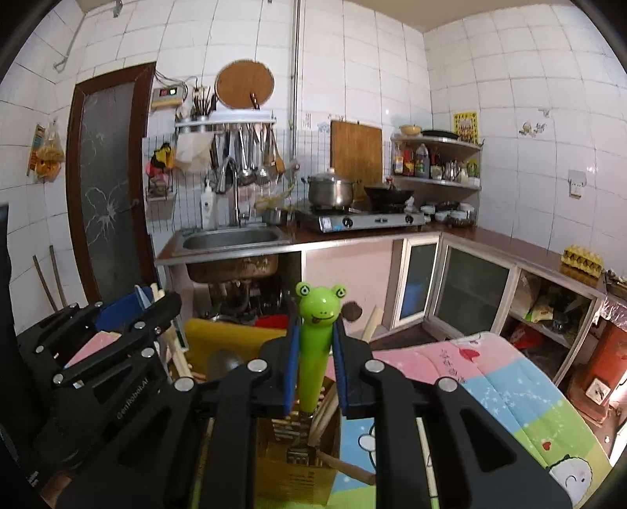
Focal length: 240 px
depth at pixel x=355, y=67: 1408 mm
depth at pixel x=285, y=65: 1228 mm
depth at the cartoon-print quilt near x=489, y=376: 268 mm
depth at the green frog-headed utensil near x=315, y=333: 108 mm
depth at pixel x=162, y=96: 978 mm
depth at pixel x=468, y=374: 284 mm
